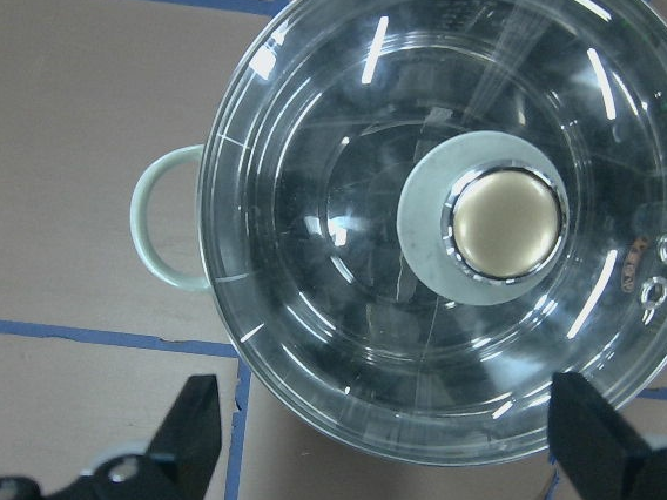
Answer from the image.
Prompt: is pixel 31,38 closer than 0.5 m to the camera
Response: yep

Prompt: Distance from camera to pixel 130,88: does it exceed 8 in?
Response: yep

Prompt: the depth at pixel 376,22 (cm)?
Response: 27

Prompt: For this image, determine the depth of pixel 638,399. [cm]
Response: 40

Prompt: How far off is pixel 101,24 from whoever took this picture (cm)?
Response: 37

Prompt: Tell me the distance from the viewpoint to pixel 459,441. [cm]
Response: 27

